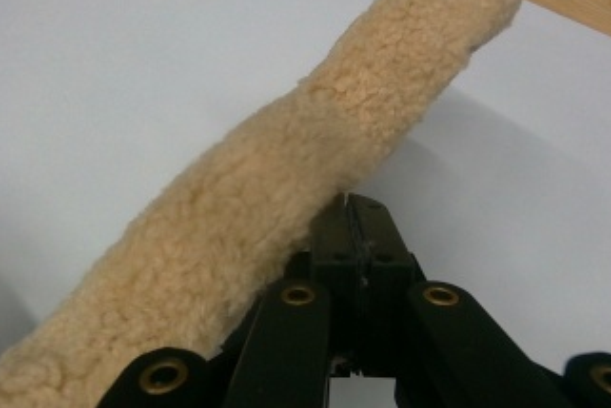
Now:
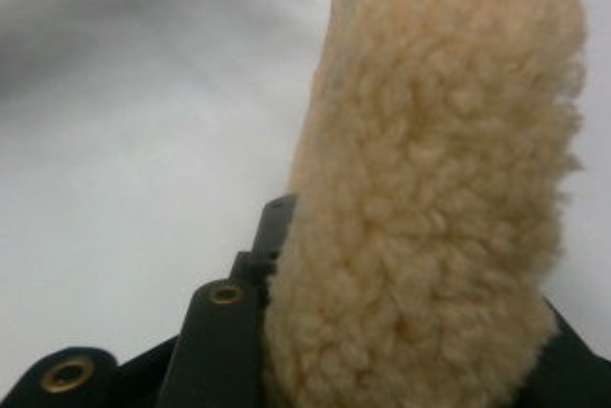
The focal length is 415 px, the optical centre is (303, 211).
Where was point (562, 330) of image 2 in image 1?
on the gripper
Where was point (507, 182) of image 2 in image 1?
moved
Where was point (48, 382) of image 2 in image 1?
on the gripper
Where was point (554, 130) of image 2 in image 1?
moved
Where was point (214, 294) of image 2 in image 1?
on the gripper
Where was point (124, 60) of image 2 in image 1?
out of view
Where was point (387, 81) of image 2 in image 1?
moved
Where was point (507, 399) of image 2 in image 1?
moved
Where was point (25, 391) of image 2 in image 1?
on the gripper
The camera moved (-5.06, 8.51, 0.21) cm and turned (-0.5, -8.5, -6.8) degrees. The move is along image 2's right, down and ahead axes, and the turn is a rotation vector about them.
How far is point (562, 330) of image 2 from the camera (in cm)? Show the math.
In image 1: it moves with the camera, so can't triangulate
Estimated depth ≈ 6.8 cm
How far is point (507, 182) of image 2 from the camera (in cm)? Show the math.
In image 1: it moved, so can't triangulate
Estimated depth ≈ 5.7 cm
